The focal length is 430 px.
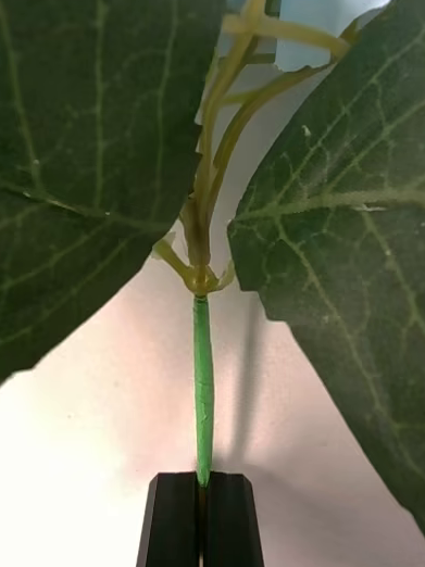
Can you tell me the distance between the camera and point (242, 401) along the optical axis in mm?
103

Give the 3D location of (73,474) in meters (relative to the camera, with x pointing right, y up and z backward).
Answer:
(-0.040, -0.055, -0.122)

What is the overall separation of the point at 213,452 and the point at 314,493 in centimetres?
2.5

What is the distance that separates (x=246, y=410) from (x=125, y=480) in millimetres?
42

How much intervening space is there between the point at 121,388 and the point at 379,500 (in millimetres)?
67

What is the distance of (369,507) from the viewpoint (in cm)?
9.7

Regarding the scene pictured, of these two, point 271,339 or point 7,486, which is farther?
point 7,486

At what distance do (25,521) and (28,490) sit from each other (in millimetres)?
11

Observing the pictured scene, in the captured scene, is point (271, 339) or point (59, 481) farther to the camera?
point (59, 481)

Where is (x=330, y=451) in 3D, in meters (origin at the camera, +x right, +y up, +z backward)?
(0.027, -0.038, -0.097)

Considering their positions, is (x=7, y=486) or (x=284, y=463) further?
(x=7, y=486)

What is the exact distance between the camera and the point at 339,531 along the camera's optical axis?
99 millimetres

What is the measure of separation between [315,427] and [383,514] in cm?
2.4

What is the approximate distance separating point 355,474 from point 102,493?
69 millimetres

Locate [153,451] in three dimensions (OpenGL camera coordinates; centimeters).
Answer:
(-1.5, -4.4, -11.2)

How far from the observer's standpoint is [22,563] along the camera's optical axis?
0.133m

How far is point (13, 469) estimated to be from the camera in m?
0.129

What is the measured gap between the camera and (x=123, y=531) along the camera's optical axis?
11.9cm

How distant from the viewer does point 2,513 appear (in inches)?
5.25

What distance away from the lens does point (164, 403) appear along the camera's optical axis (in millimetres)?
109

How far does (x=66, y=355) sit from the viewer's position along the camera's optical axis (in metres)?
0.118
